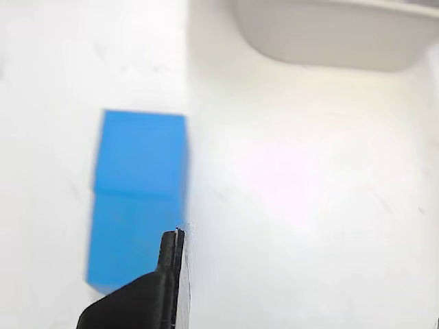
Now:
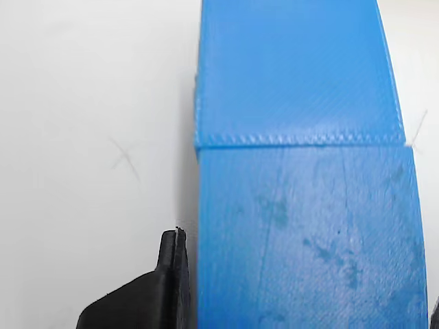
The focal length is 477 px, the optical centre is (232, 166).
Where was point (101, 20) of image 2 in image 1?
[68, 111]
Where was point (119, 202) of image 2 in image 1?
[66, 211]
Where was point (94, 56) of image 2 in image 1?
[63, 133]
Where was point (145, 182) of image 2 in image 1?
[79, 203]
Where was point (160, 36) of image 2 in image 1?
[97, 126]
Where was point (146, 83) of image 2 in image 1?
[86, 153]
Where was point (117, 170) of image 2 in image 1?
[67, 196]
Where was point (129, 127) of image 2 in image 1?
[75, 175]
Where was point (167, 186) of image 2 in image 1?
[89, 206]
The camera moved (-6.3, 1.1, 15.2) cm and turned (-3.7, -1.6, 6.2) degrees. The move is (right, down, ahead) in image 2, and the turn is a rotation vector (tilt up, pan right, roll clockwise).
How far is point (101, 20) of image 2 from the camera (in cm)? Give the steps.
Same point in image 1: (68, 111)
Lens distortion: too large to triangulate
Depth by eye ≈ 17.7 cm
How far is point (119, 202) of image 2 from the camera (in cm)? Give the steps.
Same point in image 1: (66, 211)
Lens distortion: too large to triangulate
Depth by eye ≈ 15.0 cm
